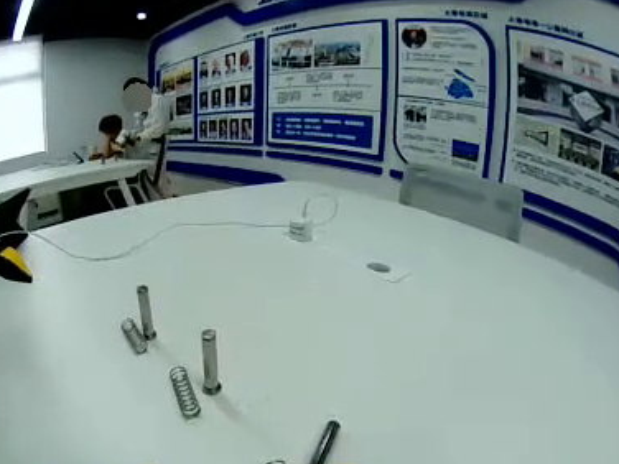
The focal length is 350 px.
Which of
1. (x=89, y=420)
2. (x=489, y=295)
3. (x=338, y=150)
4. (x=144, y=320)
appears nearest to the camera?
(x=89, y=420)

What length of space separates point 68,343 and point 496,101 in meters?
2.217

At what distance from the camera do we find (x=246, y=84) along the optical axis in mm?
3102

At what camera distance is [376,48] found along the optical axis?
2.182 meters

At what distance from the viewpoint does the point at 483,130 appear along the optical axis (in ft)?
6.116

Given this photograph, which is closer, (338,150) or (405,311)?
(405,311)

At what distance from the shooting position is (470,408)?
0.870ft

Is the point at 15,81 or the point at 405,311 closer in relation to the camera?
the point at 405,311

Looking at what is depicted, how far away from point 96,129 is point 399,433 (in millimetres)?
4930

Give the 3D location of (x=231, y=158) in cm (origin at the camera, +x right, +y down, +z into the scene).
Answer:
(-77.2, -77.3, 348.0)

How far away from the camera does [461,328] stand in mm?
402

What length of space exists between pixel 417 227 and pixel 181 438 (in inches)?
29.96

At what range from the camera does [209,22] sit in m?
3.238

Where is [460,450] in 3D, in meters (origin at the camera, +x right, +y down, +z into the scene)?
(0.129, 0.161, 0.218)

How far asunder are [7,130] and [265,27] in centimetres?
324.9

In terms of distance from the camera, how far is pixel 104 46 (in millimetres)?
3686

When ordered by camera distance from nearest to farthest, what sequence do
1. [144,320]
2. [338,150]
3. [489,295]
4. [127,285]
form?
1. [144,320]
2. [127,285]
3. [489,295]
4. [338,150]

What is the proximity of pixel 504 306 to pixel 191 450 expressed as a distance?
1.592 feet

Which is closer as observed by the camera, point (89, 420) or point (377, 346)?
point (89, 420)

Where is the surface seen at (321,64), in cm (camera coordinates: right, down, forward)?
(14.4, -131.8, 251.6)

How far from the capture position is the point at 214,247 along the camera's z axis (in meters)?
0.585

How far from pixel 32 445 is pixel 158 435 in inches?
4.21

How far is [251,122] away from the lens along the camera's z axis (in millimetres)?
3168
